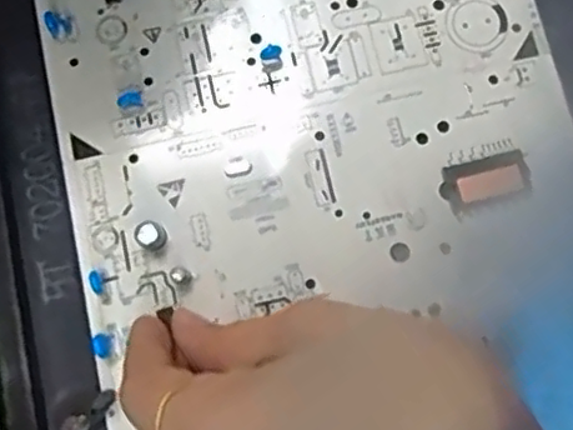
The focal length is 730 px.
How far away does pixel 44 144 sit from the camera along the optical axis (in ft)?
0.989

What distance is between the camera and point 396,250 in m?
0.293

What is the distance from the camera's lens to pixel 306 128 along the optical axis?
300 mm

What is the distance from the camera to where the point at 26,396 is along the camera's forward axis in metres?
0.285

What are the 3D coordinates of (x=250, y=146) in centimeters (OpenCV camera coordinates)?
(-1.5, -2.8, 29.9)

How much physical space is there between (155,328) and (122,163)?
0.078m

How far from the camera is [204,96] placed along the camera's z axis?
30.2cm

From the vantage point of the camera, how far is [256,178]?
298mm

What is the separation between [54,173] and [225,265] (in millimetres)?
79

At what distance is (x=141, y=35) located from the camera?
0.306 metres

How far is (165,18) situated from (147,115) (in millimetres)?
43

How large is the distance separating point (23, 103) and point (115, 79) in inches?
1.55

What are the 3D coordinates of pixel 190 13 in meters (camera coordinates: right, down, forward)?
(-0.041, -0.086, 0.308)

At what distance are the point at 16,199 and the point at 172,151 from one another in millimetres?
65

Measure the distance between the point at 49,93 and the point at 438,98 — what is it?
16.3 cm

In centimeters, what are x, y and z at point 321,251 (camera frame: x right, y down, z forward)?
(1.4, 1.4, 29.4)

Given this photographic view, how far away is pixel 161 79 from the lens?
304 mm

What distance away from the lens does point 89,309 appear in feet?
0.954
